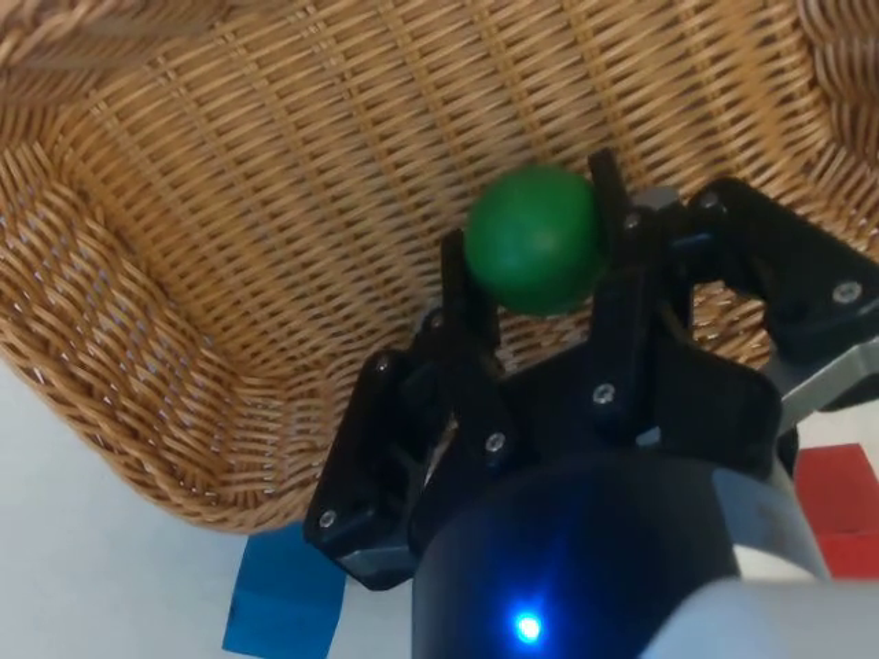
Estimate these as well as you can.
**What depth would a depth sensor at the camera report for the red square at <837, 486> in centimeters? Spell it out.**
forty-one centimetres

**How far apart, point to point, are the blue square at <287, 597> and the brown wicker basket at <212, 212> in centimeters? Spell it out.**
eighteen centimetres

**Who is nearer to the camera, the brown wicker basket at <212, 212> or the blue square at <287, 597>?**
the brown wicker basket

